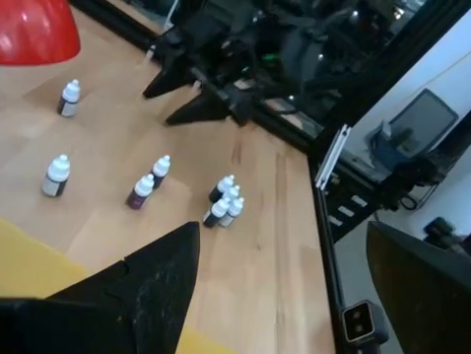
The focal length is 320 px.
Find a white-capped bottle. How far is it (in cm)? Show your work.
Location: (235, 207)
Opposite edges: (223, 226), (242, 197)
Apparent size = sqrt((242 - 223)**2 + (226 - 197)**2) = 35 px
True size ~ 4.7 cm
Distance = focal length * true size / apparent size = 320 * 4.7 / 35 = 43.0 cm
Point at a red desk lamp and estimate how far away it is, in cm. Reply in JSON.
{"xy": [10, 33], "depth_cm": 17.1}
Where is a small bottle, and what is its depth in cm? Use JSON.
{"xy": [141, 191], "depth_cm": 34.5}
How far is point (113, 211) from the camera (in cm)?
34.3
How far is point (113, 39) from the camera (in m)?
0.600
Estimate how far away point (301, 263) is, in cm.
47.0
